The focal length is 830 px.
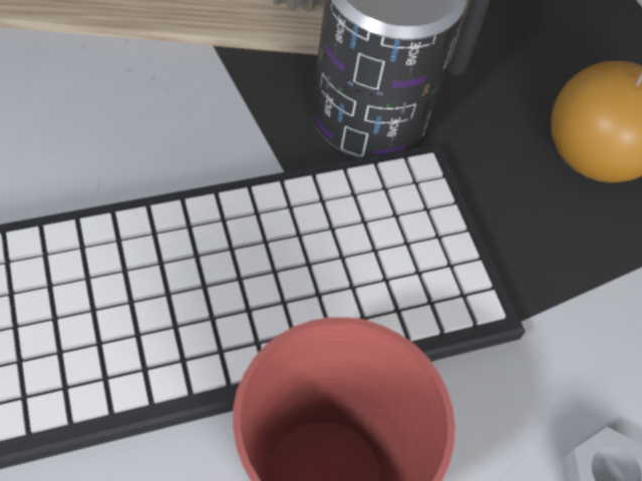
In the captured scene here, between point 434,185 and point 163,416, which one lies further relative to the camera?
point 434,185

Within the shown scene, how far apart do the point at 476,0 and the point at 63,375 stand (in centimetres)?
31.7

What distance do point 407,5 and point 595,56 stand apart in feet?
0.687

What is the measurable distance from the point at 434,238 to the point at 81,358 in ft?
0.654

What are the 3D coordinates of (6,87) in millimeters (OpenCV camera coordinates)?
(-193, -94, 509)

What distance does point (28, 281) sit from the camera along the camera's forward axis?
0.424 m

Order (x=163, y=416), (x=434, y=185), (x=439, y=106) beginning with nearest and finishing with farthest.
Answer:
1. (x=163, y=416)
2. (x=434, y=185)
3. (x=439, y=106)

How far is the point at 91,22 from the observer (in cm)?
53.3

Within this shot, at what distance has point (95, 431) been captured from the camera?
390 mm

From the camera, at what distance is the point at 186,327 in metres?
0.419

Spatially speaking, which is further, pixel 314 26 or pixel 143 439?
pixel 314 26

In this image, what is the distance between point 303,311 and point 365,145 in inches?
4.60

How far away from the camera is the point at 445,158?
0.494 m

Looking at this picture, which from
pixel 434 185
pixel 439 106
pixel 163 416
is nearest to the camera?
pixel 163 416

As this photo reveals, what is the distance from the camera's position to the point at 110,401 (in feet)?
1.308

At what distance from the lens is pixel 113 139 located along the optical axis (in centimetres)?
49.7

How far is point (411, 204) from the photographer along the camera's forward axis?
47.1 cm

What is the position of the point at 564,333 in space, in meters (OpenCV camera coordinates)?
(0.135, 0.052, 0.457)

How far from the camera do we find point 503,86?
1.799 ft

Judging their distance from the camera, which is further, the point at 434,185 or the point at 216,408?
the point at 434,185

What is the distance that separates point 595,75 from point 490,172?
0.083 meters

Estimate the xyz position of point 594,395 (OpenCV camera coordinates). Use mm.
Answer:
(146, 83, 439)

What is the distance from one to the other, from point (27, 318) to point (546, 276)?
0.284 metres
